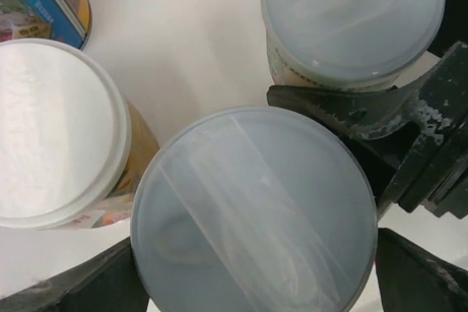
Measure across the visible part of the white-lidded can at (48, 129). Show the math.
Real span ≈ 6.2 cm
Opposite edges: (48, 41), (48, 228)
Span in pixels = 228 − 41 = 187 px
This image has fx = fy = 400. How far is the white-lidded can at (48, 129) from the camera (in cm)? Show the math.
Distance from the camera = focal length × real span / span in pixels = 400 × 6.2 / 187 = 13.3 cm
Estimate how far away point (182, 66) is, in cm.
20.5
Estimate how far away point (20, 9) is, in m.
0.150
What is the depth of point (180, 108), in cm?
20.3
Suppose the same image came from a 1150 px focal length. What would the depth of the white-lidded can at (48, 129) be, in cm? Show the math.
Distance from the camera = focal length × real span / span in pixels = 1150 × 6.2 / 187 = 38.1 cm
